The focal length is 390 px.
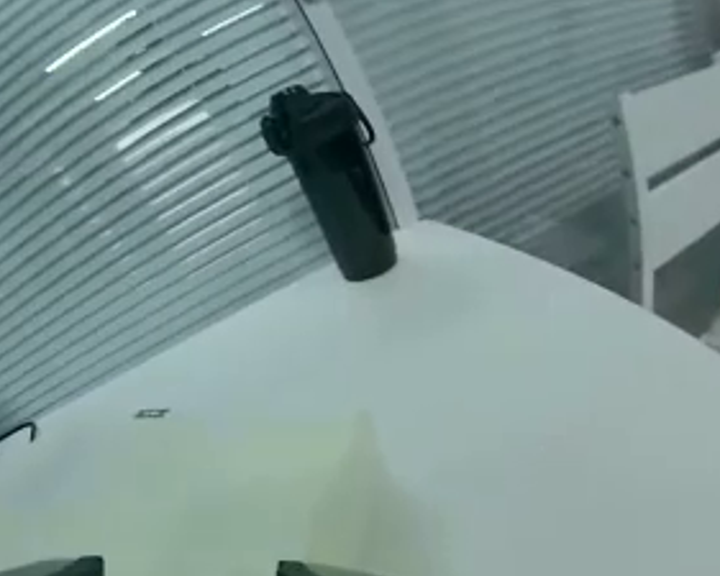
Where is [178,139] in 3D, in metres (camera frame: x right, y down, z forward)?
(-0.209, -0.196, 0.445)

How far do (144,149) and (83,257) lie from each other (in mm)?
164

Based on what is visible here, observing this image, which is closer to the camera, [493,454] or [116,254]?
[493,454]

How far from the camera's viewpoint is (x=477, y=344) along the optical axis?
12.76 inches

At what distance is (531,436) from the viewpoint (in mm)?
236

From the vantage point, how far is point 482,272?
41.3 cm

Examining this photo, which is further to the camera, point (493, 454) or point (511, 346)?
point (511, 346)

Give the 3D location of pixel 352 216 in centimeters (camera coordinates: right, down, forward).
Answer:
(-0.7, -7.6, 43.4)

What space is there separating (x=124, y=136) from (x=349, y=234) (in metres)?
0.299

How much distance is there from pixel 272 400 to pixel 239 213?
0.898 ft

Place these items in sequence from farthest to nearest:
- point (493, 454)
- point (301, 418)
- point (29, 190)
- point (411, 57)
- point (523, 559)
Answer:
1. point (411, 57)
2. point (29, 190)
3. point (301, 418)
4. point (493, 454)
5. point (523, 559)

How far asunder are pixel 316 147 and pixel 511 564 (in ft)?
1.206

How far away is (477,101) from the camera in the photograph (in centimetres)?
57.3

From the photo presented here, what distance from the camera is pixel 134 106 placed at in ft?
1.355

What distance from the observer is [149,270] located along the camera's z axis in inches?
18.40

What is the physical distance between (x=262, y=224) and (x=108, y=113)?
0.242 metres

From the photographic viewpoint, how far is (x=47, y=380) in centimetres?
43.0

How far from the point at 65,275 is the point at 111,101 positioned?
0.239 m

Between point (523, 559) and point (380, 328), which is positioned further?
point (380, 328)

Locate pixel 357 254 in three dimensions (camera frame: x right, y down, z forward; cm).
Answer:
(-0.2, -3.7, 45.4)

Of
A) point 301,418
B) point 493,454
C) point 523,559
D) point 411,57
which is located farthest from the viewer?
point 411,57

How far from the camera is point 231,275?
1.691ft

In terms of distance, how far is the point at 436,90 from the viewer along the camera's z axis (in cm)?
54.6
